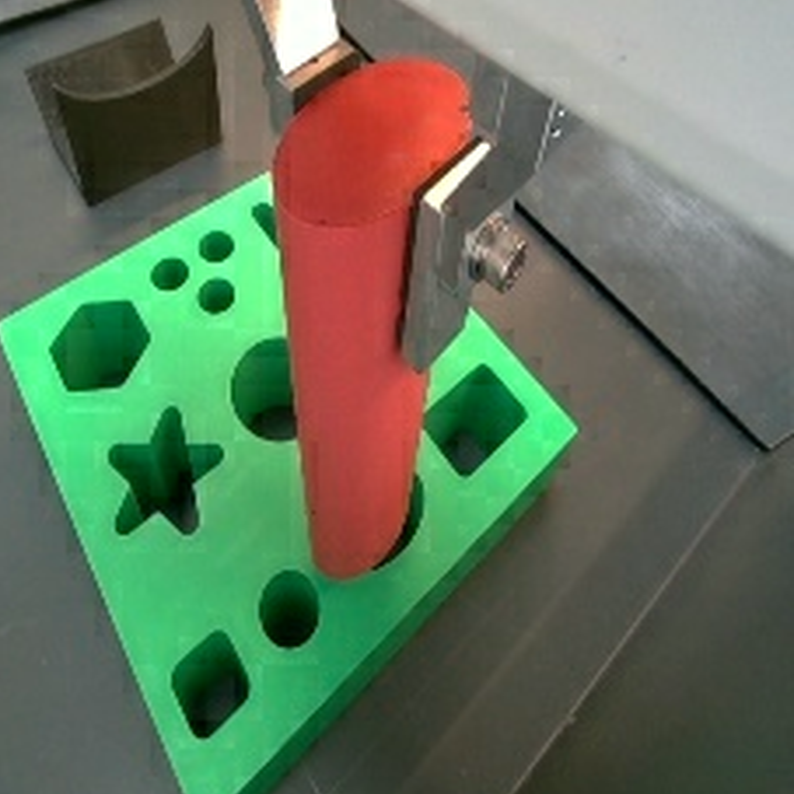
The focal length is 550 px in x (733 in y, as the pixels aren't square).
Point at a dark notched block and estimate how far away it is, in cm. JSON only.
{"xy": [117, 113], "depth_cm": 39.9}
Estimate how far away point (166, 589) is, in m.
0.241
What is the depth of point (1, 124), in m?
0.465
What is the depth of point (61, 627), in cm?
27.9
